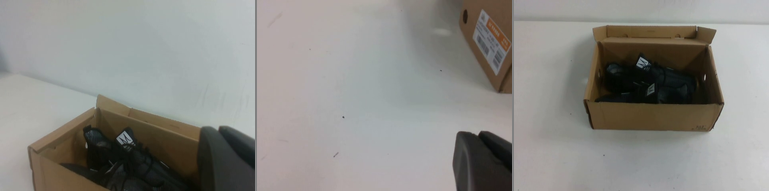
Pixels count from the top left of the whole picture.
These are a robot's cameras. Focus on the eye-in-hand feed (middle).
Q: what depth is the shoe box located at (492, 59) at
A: 34 cm
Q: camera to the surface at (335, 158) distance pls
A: 24 cm
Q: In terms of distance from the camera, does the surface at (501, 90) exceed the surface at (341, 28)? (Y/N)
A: N
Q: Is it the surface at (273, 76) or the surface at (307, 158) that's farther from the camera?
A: The surface at (273, 76)
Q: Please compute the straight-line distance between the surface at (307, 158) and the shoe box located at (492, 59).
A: 28 cm
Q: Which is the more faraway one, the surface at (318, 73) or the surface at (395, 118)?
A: The surface at (318, 73)
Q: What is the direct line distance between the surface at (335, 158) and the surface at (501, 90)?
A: 24 cm
